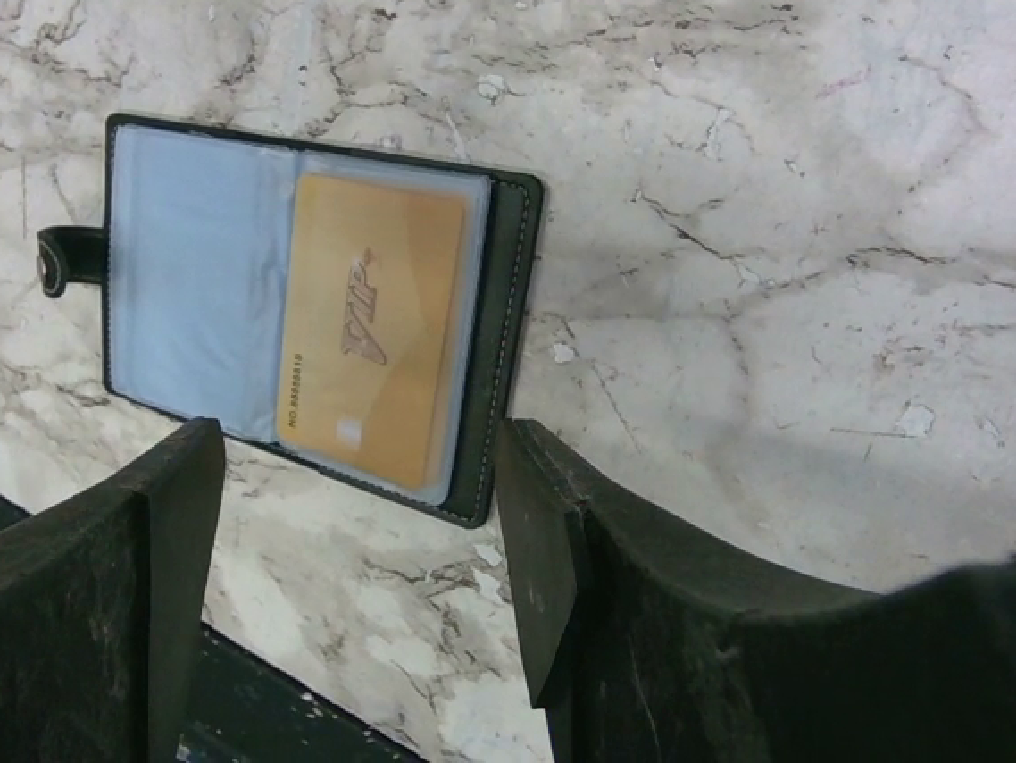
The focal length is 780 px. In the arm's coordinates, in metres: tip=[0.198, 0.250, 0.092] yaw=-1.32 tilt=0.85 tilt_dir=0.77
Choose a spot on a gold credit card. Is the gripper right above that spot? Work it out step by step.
Gold credit card: at (372, 276)
Spot straight below the gripper: (500, 367)
Gap right in the image: about -0.038 m
Gap up in the image: about 0.024 m
Image right, in the arm's axes = (cos(yaw), sin(yaw)) = (cos(-1.32), sin(-1.32)) = (0.248, -0.969)
Image up, in the arm's axes = (-sin(yaw), cos(yaw)) = (0.969, 0.248)
Move = gap right * image right + gap up * image up = -0.038 * (0.248, -0.969) + 0.024 * (0.969, 0.248) = (0.014, 0.043) m
Goal = tip + move = (0.198, 0.250) + (0.014, 0.043) = (0.212, 0.293) m
Length of the move = sqrt(0.014^2 + 0.043^2) = 0.045 m
Lined up (within 0.02 m)? 0.045 >= 0.02, so no
